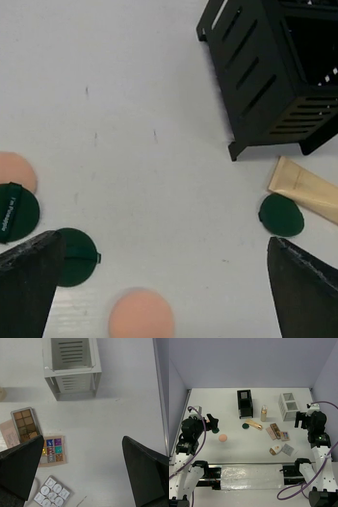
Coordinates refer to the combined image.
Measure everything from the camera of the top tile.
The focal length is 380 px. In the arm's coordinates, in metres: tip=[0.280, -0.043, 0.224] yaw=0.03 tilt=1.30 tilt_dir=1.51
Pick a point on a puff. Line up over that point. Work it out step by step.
Puff: pixel (142, 324)
Where the gripper would land: (101, 309)
Offset right in the picture ≈ 0.038 m
Offset up in the picture ≈ -0.012 m
Picture right, in the arm's axes = (cos(yaw), sin(yaw)) = (cos(0.03), sin(0.03)) = (1.000, 0.030)
Picture up, in the arm's axes = (-sin(yaw), cos(yaw)) = (-0.030, 1.000)
Move = offset right × picture right + offset up × picture up = 0.038 × (1.000, 0.030) + (-0.012) × (-0.030, 1.000) = (0.038, -0.011) m
New position = tip + move = (0.280, -0.043) + (0.038, -0.011) = (0.318, -0.054) m
Length of the move = √(0.038² + (-0.011)²) = 0.040 m
Already lined up (within 0.02 m)? 0.040 ≥ 0.02, so no
